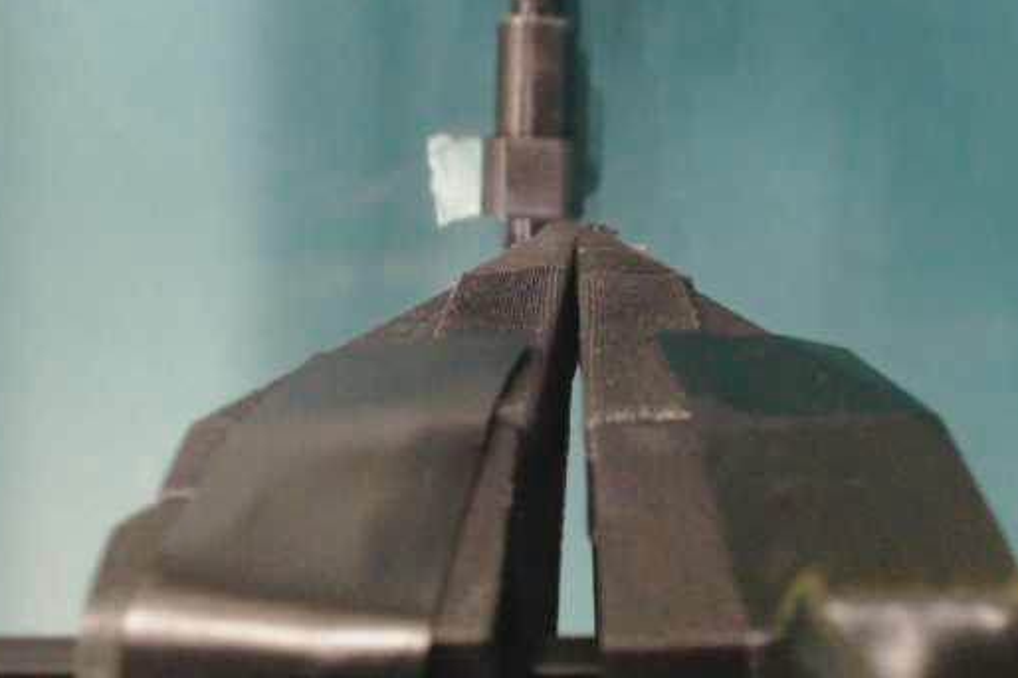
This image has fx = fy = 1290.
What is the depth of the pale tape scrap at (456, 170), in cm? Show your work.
True size ≈ 1.7 cm
Endpoints: (456, 135), (456, 223)
Apparent size = 223 - 135 = 88 px
Distance from the camera = focal length * true size / apparent size = 1290 * 1.7 / 88 = 24.9 cm
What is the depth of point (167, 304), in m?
0.242
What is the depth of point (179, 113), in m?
0.238
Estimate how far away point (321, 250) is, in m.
0.243
